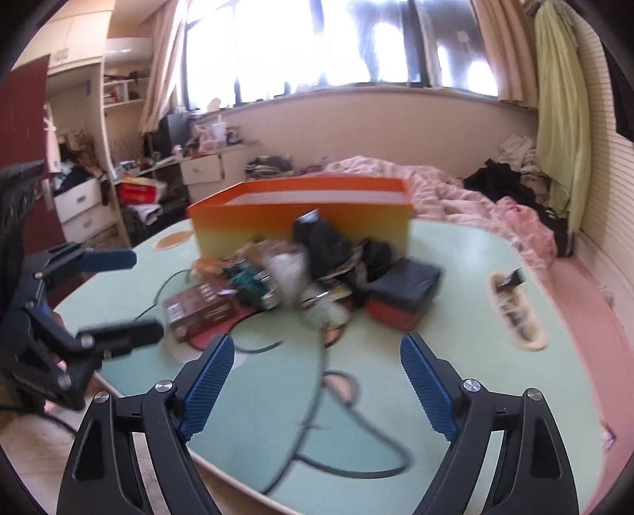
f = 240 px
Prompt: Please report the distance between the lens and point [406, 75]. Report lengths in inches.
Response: 41.4 in

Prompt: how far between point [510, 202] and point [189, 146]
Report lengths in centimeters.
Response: 203.1 cm

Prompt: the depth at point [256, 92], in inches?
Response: 55.7 in

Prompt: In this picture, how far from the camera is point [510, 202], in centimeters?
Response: 57.1 cm

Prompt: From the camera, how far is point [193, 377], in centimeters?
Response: 7.2 cm

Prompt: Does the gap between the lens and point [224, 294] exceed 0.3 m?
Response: No

